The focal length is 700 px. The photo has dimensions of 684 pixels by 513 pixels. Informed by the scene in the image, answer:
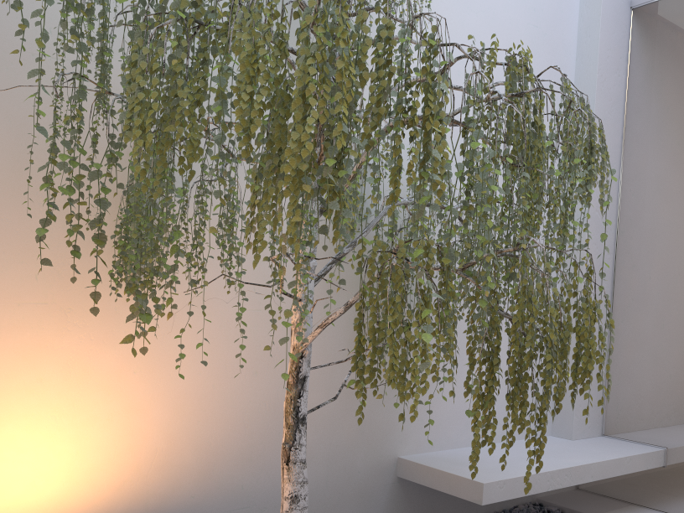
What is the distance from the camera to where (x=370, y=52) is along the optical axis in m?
3.65

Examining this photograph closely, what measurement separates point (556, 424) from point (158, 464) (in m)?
2.32

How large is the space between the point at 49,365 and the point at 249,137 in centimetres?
157

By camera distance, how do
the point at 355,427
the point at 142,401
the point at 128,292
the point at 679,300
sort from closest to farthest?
1. the point at 128,292
2. the point at 142,401
3. the point at 355,427
4. the point at 679,300

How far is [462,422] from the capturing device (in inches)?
153

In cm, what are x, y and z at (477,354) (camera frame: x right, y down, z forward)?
(75, 55, 395)

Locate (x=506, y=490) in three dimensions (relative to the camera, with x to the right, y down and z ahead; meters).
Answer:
(0.75, 1.09, 3.15)

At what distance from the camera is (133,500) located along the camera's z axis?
3061mm

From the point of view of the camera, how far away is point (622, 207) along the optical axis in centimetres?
429

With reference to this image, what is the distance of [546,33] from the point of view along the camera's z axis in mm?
4268

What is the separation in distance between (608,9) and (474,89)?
104 inches

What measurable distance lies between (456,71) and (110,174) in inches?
75.9

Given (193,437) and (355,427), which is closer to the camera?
(193,437)

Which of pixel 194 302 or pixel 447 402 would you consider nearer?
pixel 194 302

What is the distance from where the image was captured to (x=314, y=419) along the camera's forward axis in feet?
11.3

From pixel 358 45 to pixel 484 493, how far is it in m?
2.11

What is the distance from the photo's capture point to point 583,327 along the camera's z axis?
2090 mm

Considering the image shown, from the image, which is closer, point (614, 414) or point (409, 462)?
point (409, 462)

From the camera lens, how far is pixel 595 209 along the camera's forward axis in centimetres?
421

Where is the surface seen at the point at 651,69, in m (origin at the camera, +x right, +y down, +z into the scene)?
(1.87, -1.20, 4.21)

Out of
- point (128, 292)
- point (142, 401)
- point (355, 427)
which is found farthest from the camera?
point (355, 427)

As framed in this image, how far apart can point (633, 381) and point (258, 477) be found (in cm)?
226

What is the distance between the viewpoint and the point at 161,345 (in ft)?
10.3
